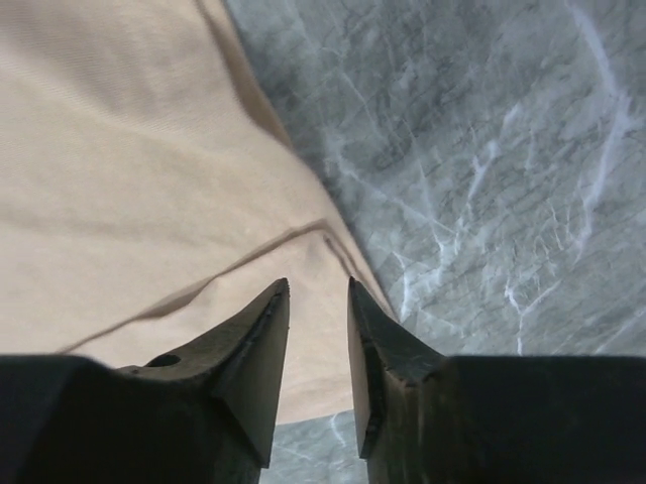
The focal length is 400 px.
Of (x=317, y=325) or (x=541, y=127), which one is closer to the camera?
(x=541, y=127)

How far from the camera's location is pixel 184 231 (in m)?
0.17

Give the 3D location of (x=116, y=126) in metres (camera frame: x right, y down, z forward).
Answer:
(-0.077, -0.041, 0.142)

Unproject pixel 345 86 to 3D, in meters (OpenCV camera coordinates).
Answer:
(0.005, -0.054, 0.139)

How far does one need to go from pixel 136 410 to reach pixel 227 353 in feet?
0.12

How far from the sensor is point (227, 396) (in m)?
0.06

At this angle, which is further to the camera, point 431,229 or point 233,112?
point 431,229

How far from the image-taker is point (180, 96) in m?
0.14

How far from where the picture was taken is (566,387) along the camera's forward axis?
3.2 centimetres

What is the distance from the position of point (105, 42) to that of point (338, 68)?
0.07m

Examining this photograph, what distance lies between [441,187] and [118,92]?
127 millimetres

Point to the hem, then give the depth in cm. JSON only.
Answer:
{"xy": [315, 199], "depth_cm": 16.6}

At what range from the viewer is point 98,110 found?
138 mm

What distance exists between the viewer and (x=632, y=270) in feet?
0.68

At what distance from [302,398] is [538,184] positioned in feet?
0.63

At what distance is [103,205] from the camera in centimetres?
16.1

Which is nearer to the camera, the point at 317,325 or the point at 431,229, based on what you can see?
the point at 431,229

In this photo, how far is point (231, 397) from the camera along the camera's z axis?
0.220 feet
